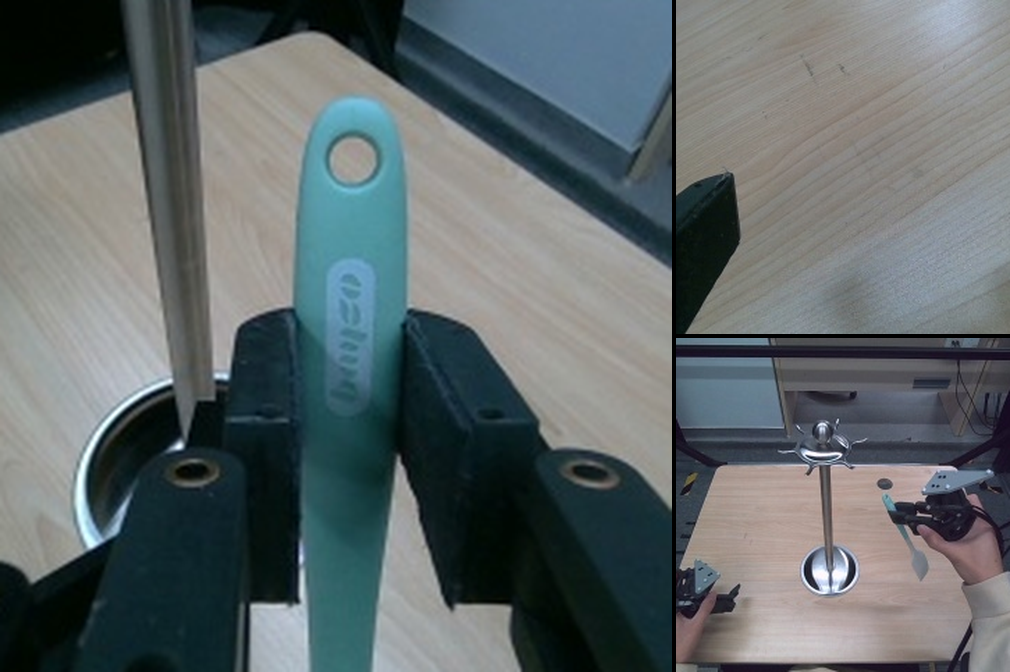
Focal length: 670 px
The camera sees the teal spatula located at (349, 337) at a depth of 10 cm.
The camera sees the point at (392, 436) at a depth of 11 cm.
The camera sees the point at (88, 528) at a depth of 35 cm.
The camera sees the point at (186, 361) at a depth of 28 cm.
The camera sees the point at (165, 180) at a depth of 21 cm.
